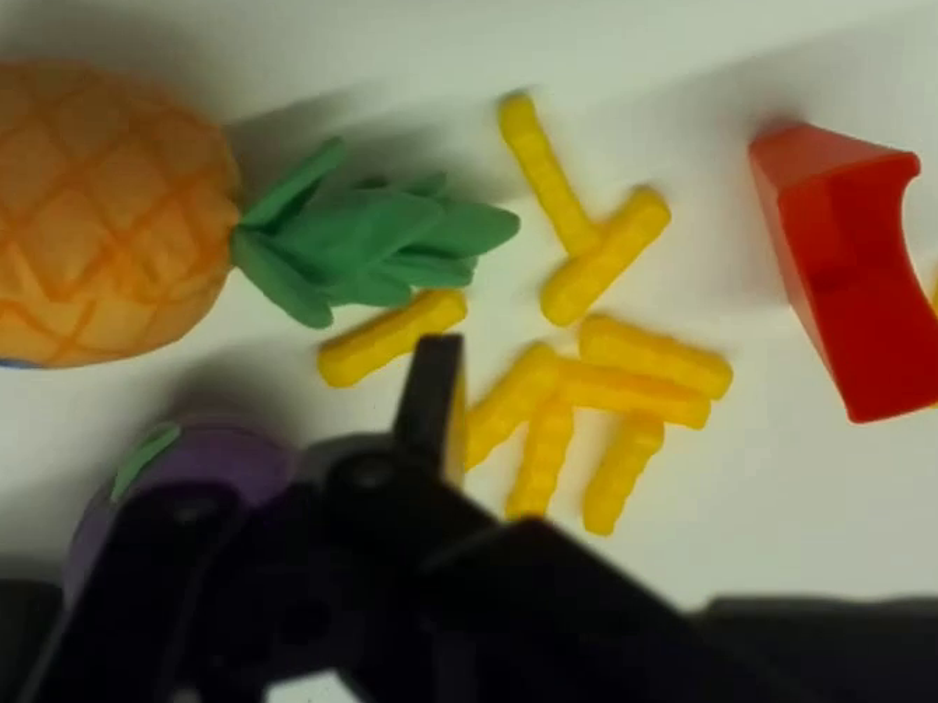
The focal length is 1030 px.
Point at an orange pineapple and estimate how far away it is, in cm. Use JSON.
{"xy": [37, 200], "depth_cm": 24.9}
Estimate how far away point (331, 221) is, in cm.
28.1
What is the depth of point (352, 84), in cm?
31.8
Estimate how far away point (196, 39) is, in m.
0.311
